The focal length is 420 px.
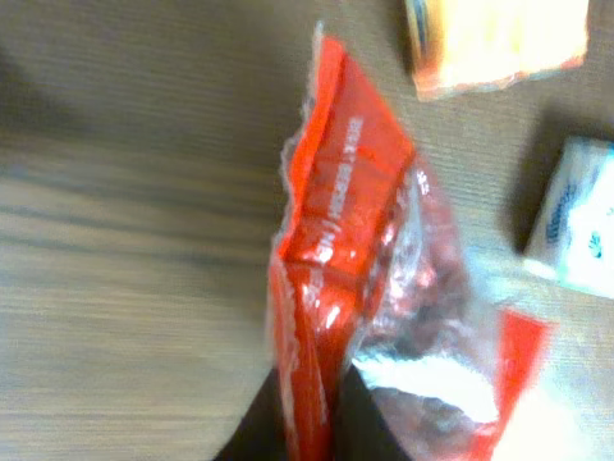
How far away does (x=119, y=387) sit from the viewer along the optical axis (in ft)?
0.503

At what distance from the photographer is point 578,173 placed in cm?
16.3

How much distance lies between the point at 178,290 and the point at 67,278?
1.43 inches

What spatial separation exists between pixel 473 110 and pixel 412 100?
0.025 meters

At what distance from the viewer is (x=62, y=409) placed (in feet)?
0.494

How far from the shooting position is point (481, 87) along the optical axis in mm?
153

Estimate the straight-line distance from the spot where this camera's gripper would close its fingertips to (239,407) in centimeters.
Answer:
8.4

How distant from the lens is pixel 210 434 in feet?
0.545

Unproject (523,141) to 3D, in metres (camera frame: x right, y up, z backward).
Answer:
(0.086, 0.035, -0.162)

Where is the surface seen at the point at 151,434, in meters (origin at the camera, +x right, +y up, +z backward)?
(-0.060, -0.079, -0.161)

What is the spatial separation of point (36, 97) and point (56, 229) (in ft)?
0.135

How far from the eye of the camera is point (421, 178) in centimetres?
15.5

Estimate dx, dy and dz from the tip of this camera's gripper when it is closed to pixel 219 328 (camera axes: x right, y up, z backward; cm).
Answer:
(-3.3, -0.2, -6.1)

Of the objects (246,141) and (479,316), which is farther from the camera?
(479,316)

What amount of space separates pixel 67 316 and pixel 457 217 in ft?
0.486

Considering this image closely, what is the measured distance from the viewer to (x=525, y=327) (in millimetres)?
184

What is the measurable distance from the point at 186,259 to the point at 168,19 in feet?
0.253

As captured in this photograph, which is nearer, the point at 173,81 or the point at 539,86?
the point at 173,81

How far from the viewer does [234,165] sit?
0.141 meters

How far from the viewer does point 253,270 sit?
0.152 m

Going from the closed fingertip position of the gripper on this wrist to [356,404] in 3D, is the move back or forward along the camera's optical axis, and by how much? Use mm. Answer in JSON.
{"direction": "back", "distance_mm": 24}

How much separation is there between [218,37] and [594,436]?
260mm

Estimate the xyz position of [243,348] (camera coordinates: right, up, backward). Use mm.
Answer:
(-24, -45, -160)

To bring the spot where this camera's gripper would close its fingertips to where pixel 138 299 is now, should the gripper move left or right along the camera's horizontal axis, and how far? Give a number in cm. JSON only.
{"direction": "left", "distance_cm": 6.0}

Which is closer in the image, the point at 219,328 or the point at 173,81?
the point at 173,81
